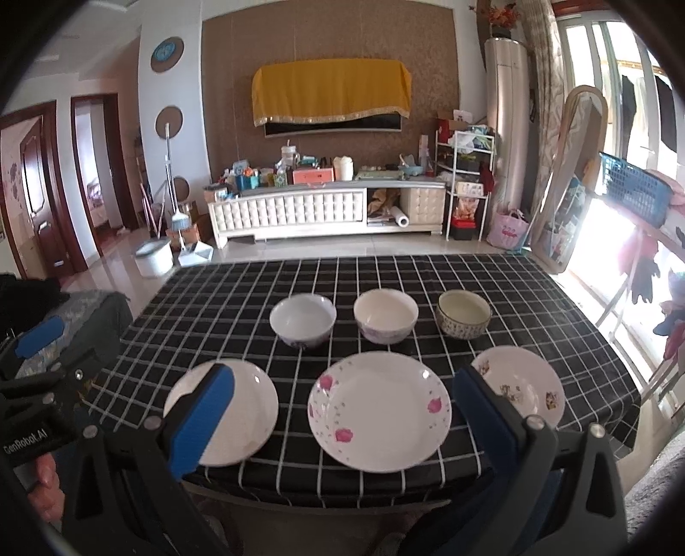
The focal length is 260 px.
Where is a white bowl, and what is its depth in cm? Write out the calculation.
Position in the image: (303, 321)
Edges: (270, 315), (334, 323)
Size in the image = sqrt((334 - 270)**2 + (323 - 315)**2) = 64 px
True size ~ 11.0 cm
Distance from the camera = focal length * true size / size in the image = 260 * 11.0 / 64 = 44.7 cm
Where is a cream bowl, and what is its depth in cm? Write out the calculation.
Position in the image: (385, 315)
Edges: (354, 316), (418, 316)
Size in the image = 418 - 354 = 64 px
True size ~ 10.6 cm
Distance from the camera = focal length * true size / size in the image = 260 * 10.6 / 64 = 43.1 cm
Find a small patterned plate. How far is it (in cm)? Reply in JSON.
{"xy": [520, 385], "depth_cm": 32.4}
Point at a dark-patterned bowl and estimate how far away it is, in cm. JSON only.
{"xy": [463, 314], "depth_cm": 42.8}
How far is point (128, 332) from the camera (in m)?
0.45
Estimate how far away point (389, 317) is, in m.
0.46
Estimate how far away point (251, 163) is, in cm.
180.2
